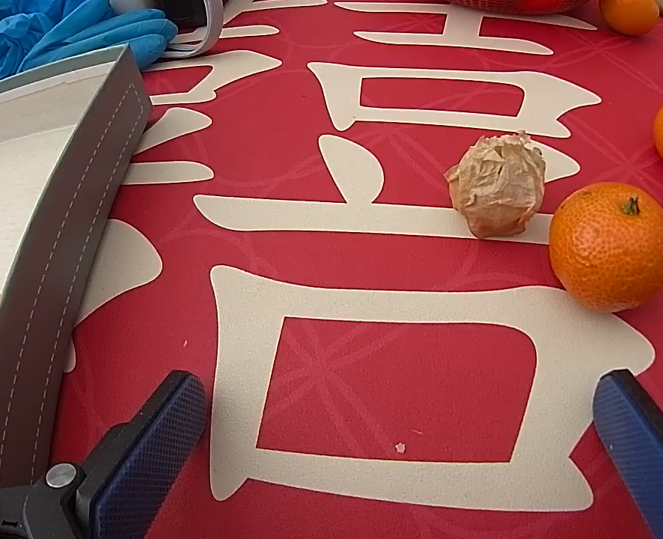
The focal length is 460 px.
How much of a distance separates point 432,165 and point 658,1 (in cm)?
23.9

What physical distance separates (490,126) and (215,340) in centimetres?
12.5

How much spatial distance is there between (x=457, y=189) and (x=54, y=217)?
0.397 feet

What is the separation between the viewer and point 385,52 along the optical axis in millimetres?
198

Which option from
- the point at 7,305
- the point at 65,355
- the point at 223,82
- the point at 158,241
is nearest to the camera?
the point at 7,305

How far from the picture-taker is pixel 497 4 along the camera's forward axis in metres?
0.201

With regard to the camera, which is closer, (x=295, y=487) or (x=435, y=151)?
(x=295, y=487)

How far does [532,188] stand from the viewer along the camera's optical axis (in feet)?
0.377

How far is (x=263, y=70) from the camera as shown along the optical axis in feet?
0.655

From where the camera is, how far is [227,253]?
14.4 centimetres

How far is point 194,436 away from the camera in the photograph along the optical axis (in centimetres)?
10.7

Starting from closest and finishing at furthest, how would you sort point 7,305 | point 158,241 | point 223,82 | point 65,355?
point 7,305, point 65,355, point 158,241, point 223,82

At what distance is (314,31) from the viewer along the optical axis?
0.708 ft

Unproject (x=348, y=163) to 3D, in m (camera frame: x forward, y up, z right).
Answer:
(0.159, 0.037, 0.006)

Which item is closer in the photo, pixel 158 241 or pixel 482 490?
pixel 482 490

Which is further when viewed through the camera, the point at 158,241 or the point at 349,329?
the point at 158,241

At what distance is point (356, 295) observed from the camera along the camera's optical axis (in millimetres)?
130

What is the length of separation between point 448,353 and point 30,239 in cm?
12.0

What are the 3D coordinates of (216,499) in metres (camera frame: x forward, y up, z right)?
(0.103, -0.057, -0.030)

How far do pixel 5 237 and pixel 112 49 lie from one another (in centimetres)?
8.9

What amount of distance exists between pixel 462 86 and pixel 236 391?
14.8 cm

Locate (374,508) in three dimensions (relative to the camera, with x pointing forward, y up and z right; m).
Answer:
(0.098, -0.057, 0.008)

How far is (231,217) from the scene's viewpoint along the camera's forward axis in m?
0.152
